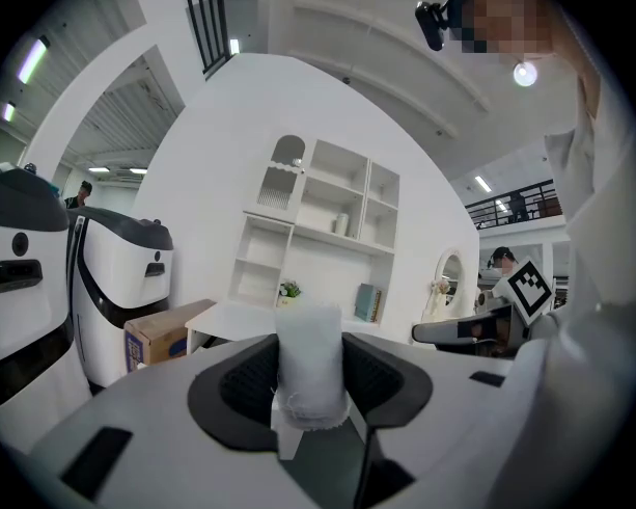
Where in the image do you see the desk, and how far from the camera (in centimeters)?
(234, 322), 54.1 centimeters

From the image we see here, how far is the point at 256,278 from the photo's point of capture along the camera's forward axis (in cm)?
101.5

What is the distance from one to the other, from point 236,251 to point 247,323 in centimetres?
38.4

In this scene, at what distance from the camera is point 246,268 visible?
1.002 metres

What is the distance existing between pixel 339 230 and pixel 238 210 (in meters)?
0.730

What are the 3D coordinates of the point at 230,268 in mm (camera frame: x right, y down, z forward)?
(-457, 73, 754)

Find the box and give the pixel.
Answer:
[159, 336]

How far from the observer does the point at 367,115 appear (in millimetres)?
1401

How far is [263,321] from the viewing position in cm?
63.8

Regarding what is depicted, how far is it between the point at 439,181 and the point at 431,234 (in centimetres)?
81.4

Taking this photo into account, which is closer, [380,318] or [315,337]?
[315,337]

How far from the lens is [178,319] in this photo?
513 millimetres

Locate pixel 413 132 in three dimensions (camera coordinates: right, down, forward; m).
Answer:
(1.315, -1.669, 1.656)

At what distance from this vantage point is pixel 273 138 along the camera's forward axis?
2.815 ft

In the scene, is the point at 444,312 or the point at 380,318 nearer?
the point at 380,318

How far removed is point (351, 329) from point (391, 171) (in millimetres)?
1157

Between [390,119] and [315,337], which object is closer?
[315,337]

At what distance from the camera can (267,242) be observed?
3.458ft

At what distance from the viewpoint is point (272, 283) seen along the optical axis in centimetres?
103.8
